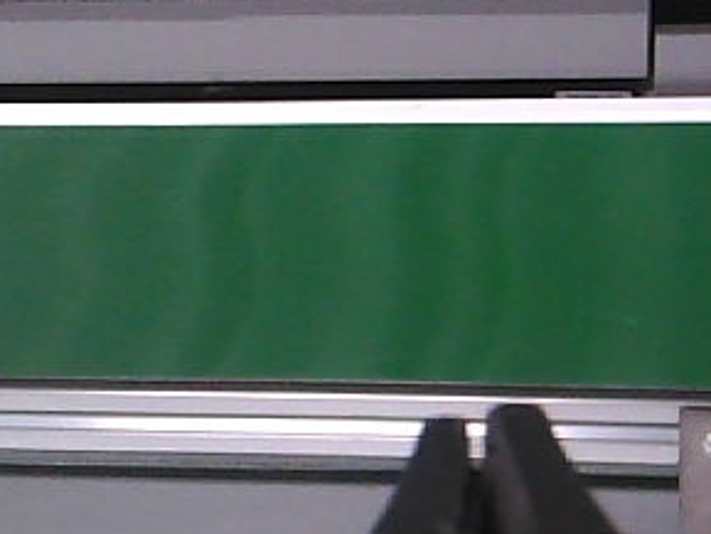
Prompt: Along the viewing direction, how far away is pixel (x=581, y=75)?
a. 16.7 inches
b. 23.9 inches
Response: b

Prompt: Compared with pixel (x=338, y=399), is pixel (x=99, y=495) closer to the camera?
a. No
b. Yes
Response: a

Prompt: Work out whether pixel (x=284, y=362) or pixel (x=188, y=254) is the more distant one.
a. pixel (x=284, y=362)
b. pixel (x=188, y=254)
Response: b

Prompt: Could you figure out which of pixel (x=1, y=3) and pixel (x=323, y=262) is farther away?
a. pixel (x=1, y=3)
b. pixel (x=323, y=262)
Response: a

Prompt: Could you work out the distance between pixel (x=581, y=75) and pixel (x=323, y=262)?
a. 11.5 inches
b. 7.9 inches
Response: a

